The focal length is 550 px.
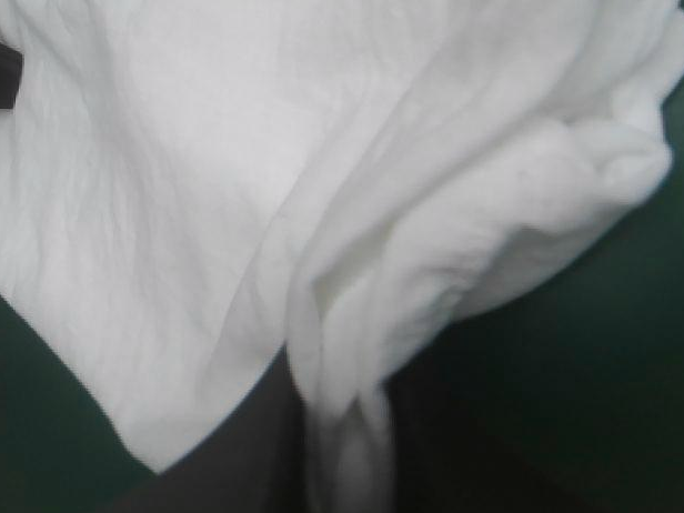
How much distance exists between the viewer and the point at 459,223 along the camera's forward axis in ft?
0.31

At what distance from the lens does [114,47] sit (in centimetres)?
15.9

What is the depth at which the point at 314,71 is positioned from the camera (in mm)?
129

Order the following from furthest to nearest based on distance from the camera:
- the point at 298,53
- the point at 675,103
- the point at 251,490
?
the point at 298,53, the point at 675,103, the point at 251,490

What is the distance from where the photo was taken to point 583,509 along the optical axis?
0.211ft

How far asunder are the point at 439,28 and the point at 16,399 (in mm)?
221

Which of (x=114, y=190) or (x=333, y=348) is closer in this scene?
(x=333, y=348)

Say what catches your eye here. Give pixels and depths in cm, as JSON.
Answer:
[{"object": "T-shirt", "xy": [212, 158], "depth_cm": 14.0}]

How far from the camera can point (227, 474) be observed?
7.0 cm

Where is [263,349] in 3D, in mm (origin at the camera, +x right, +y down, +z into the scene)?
(-18, 21, 128)

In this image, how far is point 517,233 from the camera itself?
0.311 ft

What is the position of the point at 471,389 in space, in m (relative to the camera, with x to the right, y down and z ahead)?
(0.027, 0.028, 0.117)

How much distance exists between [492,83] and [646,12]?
28 millimetres

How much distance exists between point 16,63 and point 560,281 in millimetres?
218

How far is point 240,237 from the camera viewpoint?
13.8 cm

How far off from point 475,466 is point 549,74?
2.49 inches

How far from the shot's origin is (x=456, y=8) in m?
0.11

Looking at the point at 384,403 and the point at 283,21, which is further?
the point at 283,21
